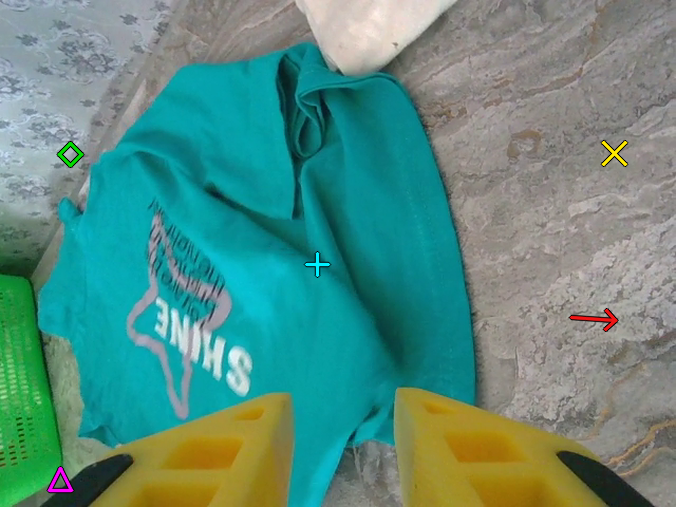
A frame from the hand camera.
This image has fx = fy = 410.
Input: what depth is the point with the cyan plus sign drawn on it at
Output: 23 cm
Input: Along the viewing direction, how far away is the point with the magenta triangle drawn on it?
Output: 58 cm
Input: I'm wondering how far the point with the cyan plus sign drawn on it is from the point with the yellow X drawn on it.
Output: 14 cm
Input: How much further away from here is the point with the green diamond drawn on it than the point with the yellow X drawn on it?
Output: 34 cm
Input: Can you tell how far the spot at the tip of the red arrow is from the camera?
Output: 16 cm
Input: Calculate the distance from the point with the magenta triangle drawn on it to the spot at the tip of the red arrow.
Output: 72 cm
